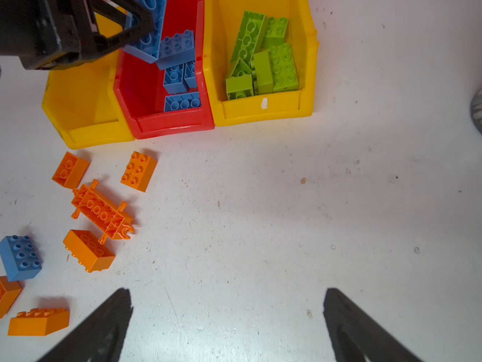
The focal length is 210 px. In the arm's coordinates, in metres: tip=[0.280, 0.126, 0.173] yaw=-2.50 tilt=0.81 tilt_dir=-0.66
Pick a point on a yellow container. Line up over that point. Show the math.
Yellow container: at (225, 9)
Going straight down, the gripper lands at: (259, 270)
Error right in the image ~ -0.026 m
Error up in the image ~ 0.326 m
Image right, in the arm's axes = (cos(yaw), sin(yaw)) = (cos(-2.50), sin(-2.50)) = (-0.801, -0.598)
Image up, in the arm's axes = (-sin(yaw), cos(yaw)) = (0.598, -0.801)
Move = error right * image right + error up * image up = -0.026 * (-0.801, -0.598) + 0.326 * (0.598, -0.801) = (0.216, -0.246) m
Target = tip + move = (0.280, 0.126) + (0.216, -0.246) = (0.496, -0.120) m
Length of the move = sqrt(0.216**2 + (-0.246)**2) = 0.327 m
Lined up before moving (within 0.02 m)? 0.327 >= 0.02, so no
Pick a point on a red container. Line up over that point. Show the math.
Red container: at (140, 92)
Going straight down, the gripper lands at: (259, 270)
Error right in the image ~ -0.155 m
Error up in the image ~ 0.227 m
Image right, in the arm's axes = (cos(yaw), sin(yaw)) = (cos(-2.50), sin(-2.50)) = (-0.801, -0.598)
Image up, in the arm's axes = (-sin(yaw), cos(yaw)) = (0.598, -0.801)
Move = error right * image right + error up * image up = -0.155 * (-0.801, -0.598) + 0.227 * (0.598, -0.801) = (0.260, -0.089) m
Target = tip + move = (0.280, 0.126) + (0.260, -0.089) = (0.540, 0.037) m
Length of the move = sqrt(0.260**2 + (-0.089)**2) = 0.275 m
Lined up before moving (within 0.02 m)? 0.275 >= 0.02, so no
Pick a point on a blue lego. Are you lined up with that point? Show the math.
Blue lego: at (20, 258)
Going straight down, the gripper lands at: (259, 270)
Error right in the image ~ -0.346 m
Error up in the image ~ 0.010 m
Image right, in the arm's axes = (cos(yaw), sin(yaw)) = (cos(-2.50), sin(-2.50)) = (-0.801, -0.598)
Image up, in the arm's axes = (-sin(yaw), cos(yaw)) = (0.598, -0.801)
Move = error right * image right + error up * image up = -0.346 * (-0.801, -0.598) + 0.010 * (0.598, -0.801) = (0.283, 0.199) m
Target = tip + move = (0.280, 0.126) + (0.283, 0.199) = (0.563, 0.325) m
Length of the move = sqrt(0.283**2 + 0.199**2) = 0.346 m
Lined up (within 0.02 m)? 0.346 >= 0.02, so no
